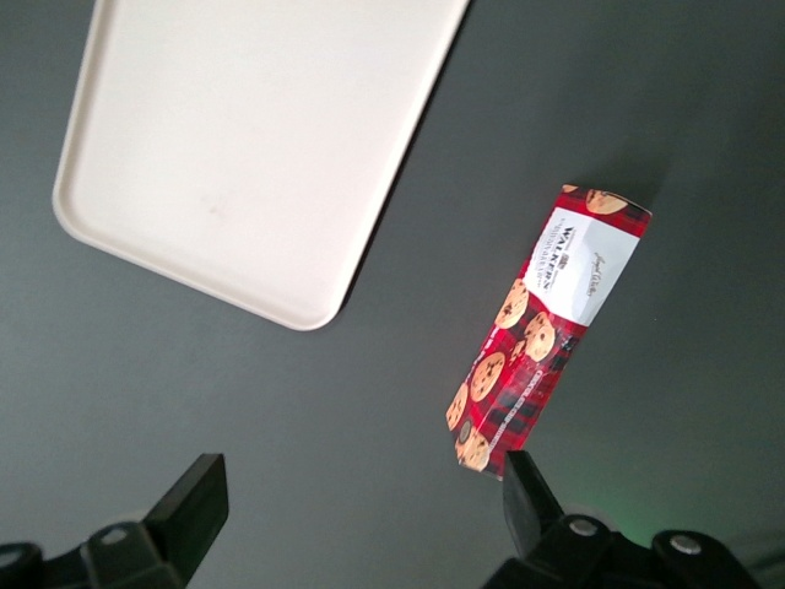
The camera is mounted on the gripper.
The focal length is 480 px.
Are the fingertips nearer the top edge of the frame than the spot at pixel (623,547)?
Yes.

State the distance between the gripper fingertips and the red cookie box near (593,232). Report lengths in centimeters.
About 25.4 cm straight-line.

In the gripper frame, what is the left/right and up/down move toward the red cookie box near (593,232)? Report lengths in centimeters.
You'd move 15.4 cm to the right and 7.1 cm up.

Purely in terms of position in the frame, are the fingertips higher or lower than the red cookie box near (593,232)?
The fingertips are lower in the frame.

